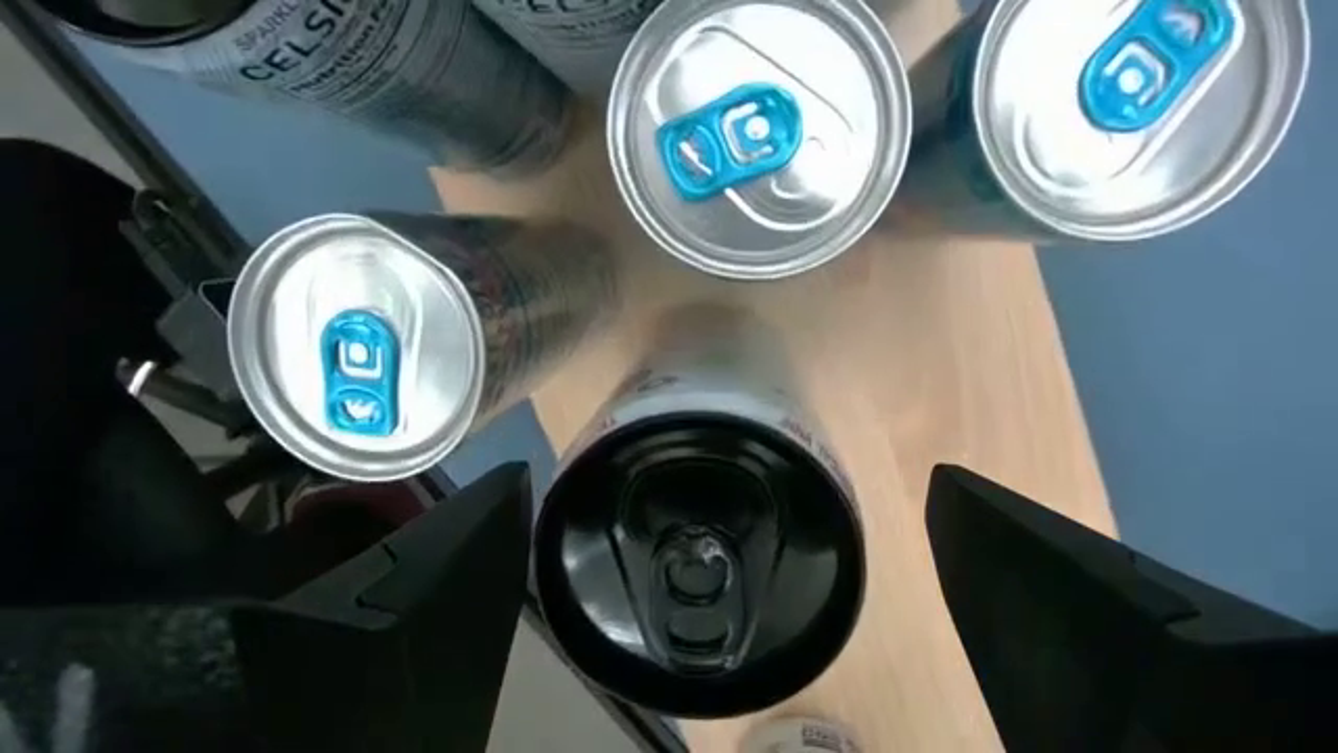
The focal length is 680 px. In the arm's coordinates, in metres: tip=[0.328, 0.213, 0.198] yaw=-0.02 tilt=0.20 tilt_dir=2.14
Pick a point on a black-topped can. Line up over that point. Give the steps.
Black-topped can: at (701, 553)
Where the gripper would land: (745, 462)
Offset right in the picture ≈ -0.008 m
Offset up in the picture ≈ -0.015 m
Picture right, in the arm's axes = (cos(yaw), sin(yaw)) = (cos(-0.02), sin(-0.02)) = (1.000, -0.020)
Picture up, in the arm's axes = (-sin(yaw), cos(yaw)) = (0.020, 1.000)
Move = offset right × picture right + offset up × picture up = -0.008 × (1.000, -0.020) + (-0.015) × (0.020, 1.000) = (-0.008, -0.015) m
Target = tip + move = (0.328, 0.213) + (-0.008, -0.015) = (0.320, 0.198) m
Distance to move = √((-0.008)² + (-0.015)²) = 0.017 m
Lined up to begin with (within 0.02 m)? 0.017 < 0.02, so yes
